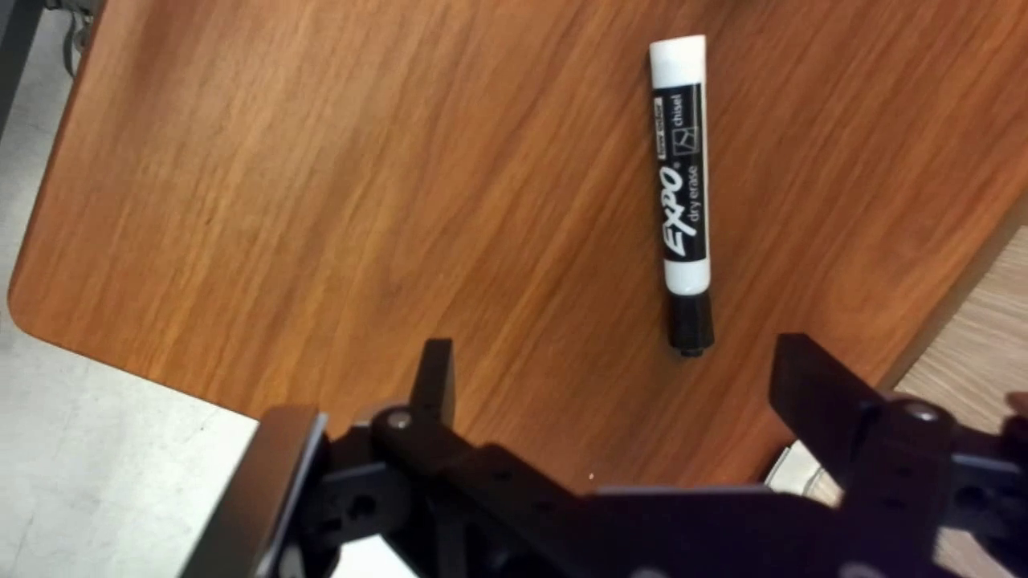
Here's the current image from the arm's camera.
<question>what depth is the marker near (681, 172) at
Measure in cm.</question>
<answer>Roughly 21.4cm from the viewpoint.</answer>
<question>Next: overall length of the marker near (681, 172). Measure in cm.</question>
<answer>It's 12.0cm long.</answer>
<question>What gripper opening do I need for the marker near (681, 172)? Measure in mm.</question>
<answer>It measures about 18mm.</answer>
